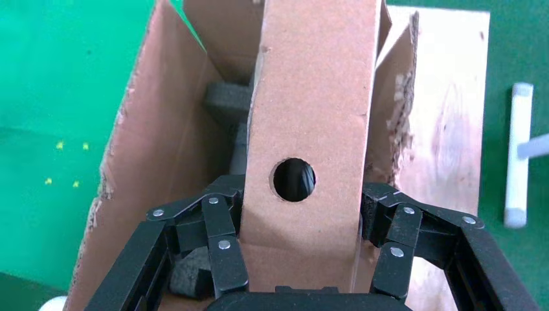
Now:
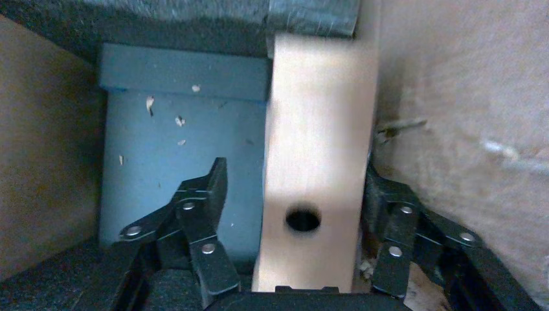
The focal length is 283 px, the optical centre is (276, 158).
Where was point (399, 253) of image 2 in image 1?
on the gripper
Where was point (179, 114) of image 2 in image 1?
hidden
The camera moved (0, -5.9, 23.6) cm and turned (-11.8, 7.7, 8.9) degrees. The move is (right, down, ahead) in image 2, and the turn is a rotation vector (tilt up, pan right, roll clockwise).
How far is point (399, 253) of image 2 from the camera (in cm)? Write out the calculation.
In image 1: it moves with the camera, so can't triangulate
Depth ≈ 8.7 cm
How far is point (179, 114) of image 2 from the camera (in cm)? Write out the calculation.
In image 1: hidden, so can't triangulate
Depth ≈ 28.3 cm
